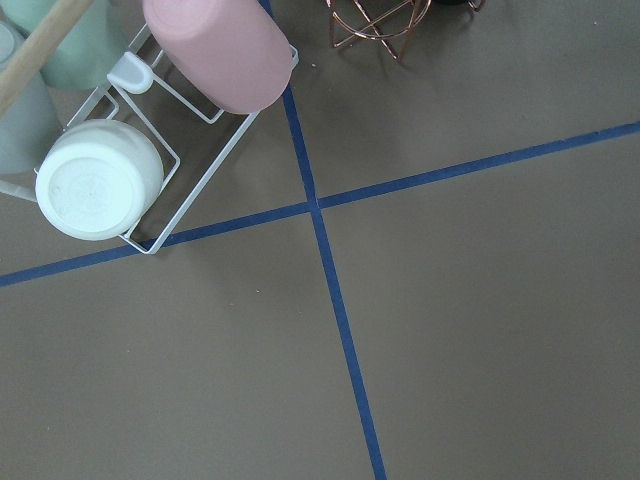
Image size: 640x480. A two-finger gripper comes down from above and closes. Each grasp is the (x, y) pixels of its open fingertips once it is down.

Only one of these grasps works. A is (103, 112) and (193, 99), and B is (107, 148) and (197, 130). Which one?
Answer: A

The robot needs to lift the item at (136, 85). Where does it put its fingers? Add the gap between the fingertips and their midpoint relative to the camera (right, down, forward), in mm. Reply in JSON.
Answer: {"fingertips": [[123, 116], [162, 63]], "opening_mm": 43, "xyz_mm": [-114, -98, 300]}

